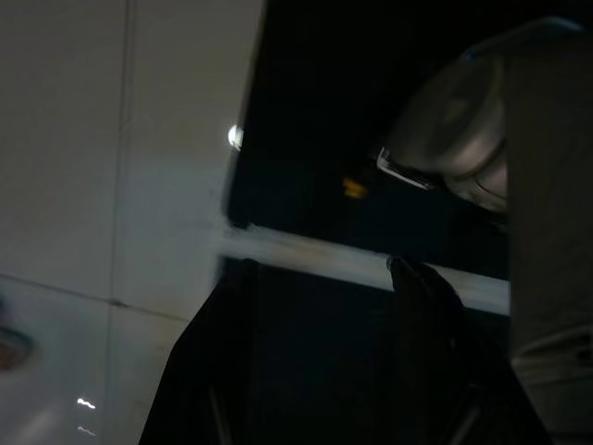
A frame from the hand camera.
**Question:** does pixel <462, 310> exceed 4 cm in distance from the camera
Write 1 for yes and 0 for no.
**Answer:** 1

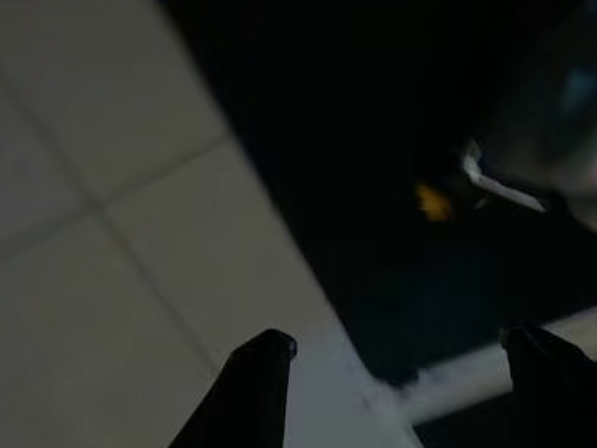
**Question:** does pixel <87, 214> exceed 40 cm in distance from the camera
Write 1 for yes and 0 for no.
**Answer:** 1

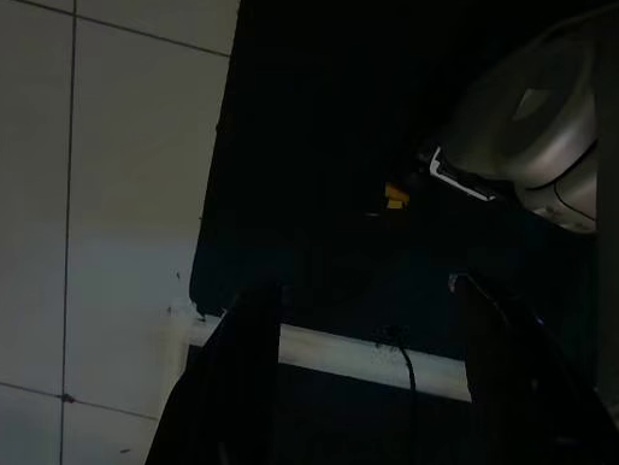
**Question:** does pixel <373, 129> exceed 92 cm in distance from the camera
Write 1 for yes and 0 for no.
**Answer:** 0

